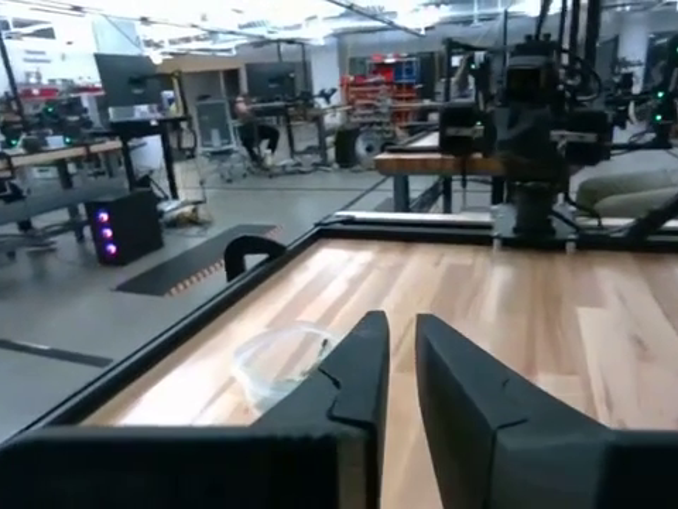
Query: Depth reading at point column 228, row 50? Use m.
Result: 5.48
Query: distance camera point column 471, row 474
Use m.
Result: 0.07
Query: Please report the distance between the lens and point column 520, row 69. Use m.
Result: 0.53
